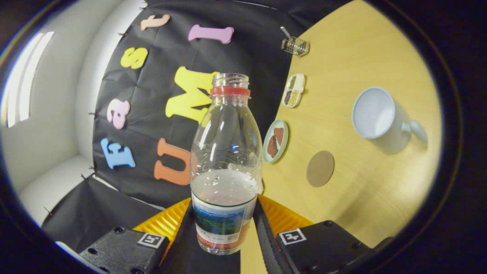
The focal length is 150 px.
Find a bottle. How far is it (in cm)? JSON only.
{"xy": [226, 152], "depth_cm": 9.5}
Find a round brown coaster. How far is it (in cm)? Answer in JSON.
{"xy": [320, 168], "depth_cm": 31.5}
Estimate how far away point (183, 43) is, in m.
0.792
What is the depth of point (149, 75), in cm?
87.4
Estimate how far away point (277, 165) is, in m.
0.573
